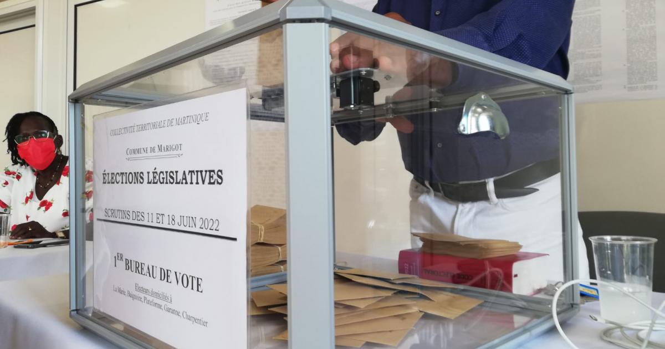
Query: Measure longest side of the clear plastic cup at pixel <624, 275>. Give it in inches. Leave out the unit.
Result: 4
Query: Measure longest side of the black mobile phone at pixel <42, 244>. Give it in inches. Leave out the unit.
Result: 6
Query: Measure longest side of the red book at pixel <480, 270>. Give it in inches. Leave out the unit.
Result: 7
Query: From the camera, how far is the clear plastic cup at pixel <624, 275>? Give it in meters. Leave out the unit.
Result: 0.73
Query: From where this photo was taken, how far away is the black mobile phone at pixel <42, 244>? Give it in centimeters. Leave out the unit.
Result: 190
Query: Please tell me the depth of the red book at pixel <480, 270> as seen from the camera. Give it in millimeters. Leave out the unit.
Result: 734
